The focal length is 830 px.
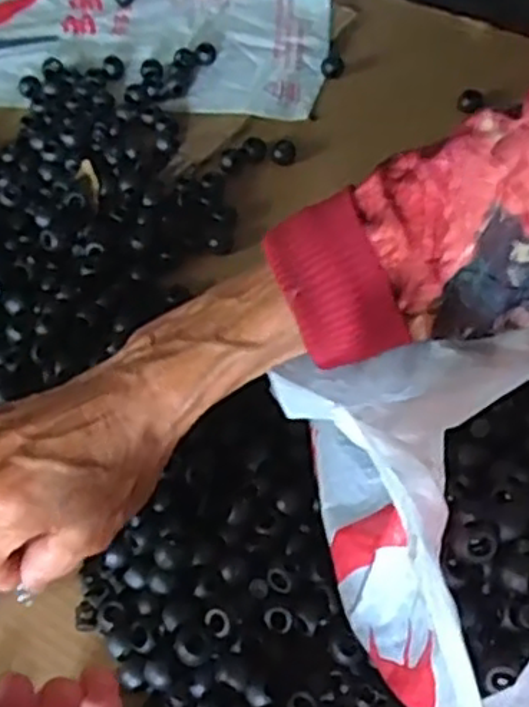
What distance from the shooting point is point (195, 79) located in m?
0.570

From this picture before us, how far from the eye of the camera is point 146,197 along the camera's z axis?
501mm

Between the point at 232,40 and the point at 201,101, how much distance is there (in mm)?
68

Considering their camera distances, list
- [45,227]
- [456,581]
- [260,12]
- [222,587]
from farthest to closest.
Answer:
[260,12], [45,227], [222,587], [456,581]

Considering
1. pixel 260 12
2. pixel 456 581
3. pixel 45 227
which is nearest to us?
pixel 456 581

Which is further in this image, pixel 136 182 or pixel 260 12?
pixel 260 12

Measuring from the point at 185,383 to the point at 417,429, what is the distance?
0.303 feet

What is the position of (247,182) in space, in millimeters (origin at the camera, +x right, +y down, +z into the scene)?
(-12, -106, 519)

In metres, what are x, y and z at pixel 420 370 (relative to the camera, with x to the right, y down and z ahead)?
(0.063, 0.007, 0.347)

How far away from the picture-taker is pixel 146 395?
328 mm

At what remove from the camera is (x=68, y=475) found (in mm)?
316

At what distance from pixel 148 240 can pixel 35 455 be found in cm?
19.8

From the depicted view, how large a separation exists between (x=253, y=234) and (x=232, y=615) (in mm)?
242

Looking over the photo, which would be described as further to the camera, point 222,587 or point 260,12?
point 260,12

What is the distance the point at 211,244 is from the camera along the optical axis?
491mm

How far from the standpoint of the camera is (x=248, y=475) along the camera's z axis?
0.379 m

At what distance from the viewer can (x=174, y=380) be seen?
0.327 m

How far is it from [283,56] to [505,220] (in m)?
0.326

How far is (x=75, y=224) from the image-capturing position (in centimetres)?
47.9

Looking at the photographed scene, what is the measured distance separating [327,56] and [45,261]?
26.1cm

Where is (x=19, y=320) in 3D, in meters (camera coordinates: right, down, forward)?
(-0.131, -0.018, 0.432)

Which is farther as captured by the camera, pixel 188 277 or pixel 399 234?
pixel 188 277

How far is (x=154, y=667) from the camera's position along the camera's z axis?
1.099 feet
